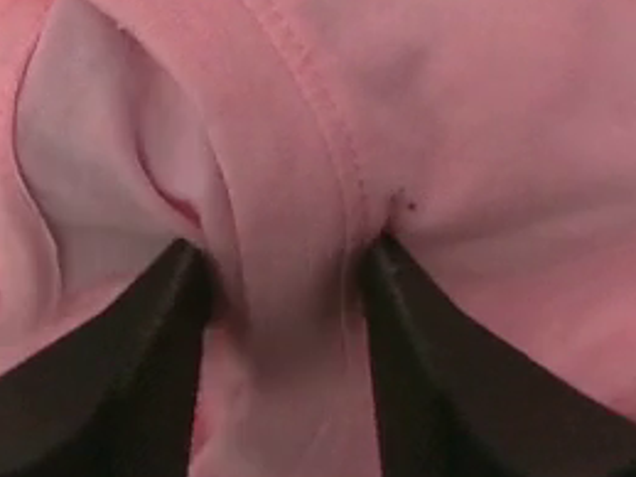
Which is nearer to us in this shot, the spot at (136, 448) or the spot at (69, 178)? the spot at (136, 448)
Estimate the distance from the camera to the spot at (256, 311). 14.1 centimetres
I want to know how far the spot at (256, 311) is from the spot at (136, 448). 5.8 centimetres
